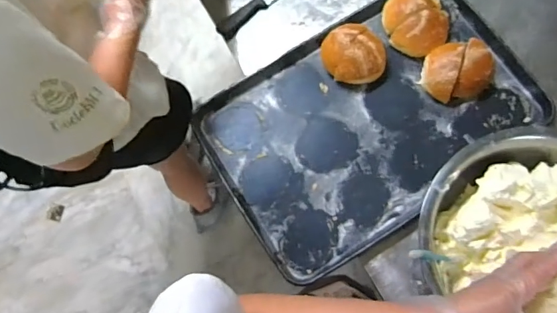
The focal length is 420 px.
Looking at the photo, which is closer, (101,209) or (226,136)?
(226,136)

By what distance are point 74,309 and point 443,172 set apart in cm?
155.1

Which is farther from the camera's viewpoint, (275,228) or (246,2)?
(246,2)

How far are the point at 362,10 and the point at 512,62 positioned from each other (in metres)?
0.321

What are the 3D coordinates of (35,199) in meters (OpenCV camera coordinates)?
(-0.963, 0.182, 1.807)

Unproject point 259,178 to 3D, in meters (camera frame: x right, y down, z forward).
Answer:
(-0.032, 0.043, 0.800)

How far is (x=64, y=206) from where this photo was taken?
70.11 inches

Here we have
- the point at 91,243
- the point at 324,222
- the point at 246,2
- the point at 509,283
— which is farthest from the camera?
the point at 91,243

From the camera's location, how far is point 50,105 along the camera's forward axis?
493 mm

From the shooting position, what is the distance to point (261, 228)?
776 mm

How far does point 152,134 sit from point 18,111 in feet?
1.440

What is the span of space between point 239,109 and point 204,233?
34.10 inches

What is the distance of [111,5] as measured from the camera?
67.7 cm

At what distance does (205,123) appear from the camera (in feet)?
2.782

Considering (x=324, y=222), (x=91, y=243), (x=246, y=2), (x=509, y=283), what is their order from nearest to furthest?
(x=509, y=283)
(x=324, y=222)
(x=246, y=2)
(x=91, y=243)

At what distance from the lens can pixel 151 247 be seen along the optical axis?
66.37 inches

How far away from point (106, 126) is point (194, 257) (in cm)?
115.2

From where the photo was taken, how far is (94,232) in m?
1.732

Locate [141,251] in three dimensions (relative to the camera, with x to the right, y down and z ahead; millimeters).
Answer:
(-527, 375, 1683)

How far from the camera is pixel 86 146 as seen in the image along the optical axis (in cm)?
54.7

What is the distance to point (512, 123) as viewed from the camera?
78.2 cm

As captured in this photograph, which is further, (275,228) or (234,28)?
(234,28)

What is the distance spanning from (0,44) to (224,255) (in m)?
1.244
